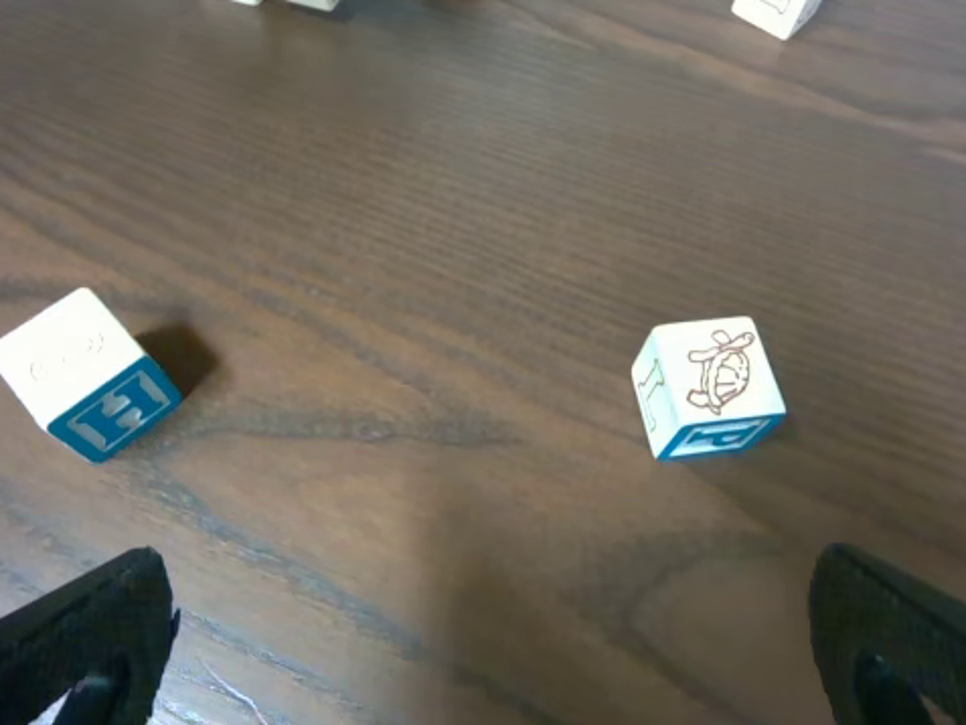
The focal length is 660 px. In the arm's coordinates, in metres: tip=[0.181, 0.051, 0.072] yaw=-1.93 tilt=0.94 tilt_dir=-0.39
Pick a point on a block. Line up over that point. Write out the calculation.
Block: at (96, 391)
Spot straight below the gripper: (466, 655)
Gap right in the image ≈ -0.096 m
Gap up in the image ≈ 0.058 m
Image right, in the arm's axes = (cos(yaw), sin(yaw)) = (cos(-1.93), sin(-1.93)) = (-0.352, -0.936)
Image up, in the arm's axes = (-sin(yaw), cos(yaw)) = (0.936, -0.352)
Move = gap right × image right + gap up × image up = -0.096 × (-0.352, -0.936) + 0.058 × (0.936, -0.352) = (0.088, 0.069) m
Target = tip + move = (0.181, 0.051) + (0.088, 0.069) = (0.269, 0.120) m
Length of the move = √(0.088² + 0.069²) = 0.112 m
Lined up to begin with (within 0.02 m)? 0.112 ≥ 0.02, so no
